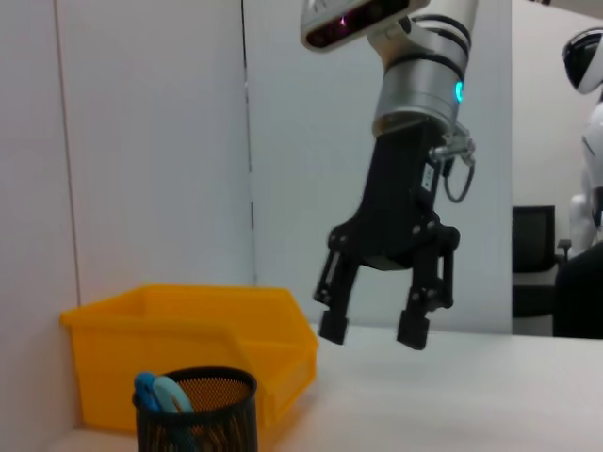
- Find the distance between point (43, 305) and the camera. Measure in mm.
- 537 mm
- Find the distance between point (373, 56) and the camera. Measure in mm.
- 853 mm
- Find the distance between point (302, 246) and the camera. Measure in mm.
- 931 mm
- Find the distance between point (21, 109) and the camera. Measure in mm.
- 514 mm
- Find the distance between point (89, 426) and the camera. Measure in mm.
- 572 mm
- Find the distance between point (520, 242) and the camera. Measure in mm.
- 2580 mm
